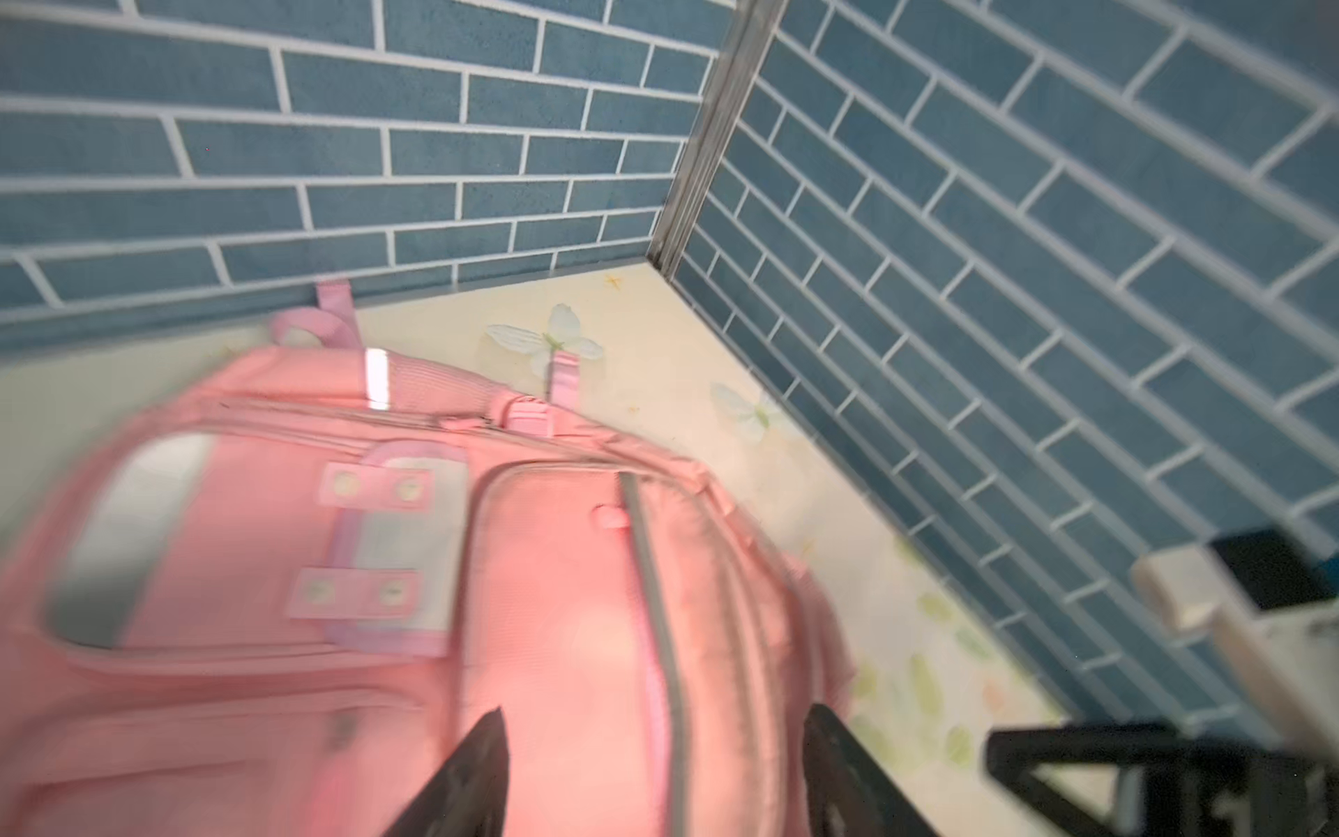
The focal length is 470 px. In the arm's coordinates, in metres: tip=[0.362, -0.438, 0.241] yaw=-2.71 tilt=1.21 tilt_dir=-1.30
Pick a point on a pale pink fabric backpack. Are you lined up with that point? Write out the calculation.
Pale pink fabric backpack: at (356, 550)
Spot straight below the gripper: (512, 801)
Error right in the image ≈ -0.101 m
Error up in the image ≈ 0.101 m
Image right, in the arm's axes = (cos(yaw), sin(yaw)) = (cos(-2.71), sin(-2.71)) = (-0.908, -0.418)
Image up, in the arm's axes = (-sin(yaw), cos(yaw)) = (0.418, -0.908)
Move = error right × image right + error up × image up = -0.101 × (-0.908, -0.418) + 0.101 × (0.418, -0.908) = (0.134, -0.049) m
Target = tip + move = (0.362, -0.438) + (0.134, -0.049) = (0.496, -0.487) m
Length of the move = √(0.134² + (-0.049)²) = 0.143 m
Lined up (within 0.02 m)? 0.143 ≥ 0.02, so no
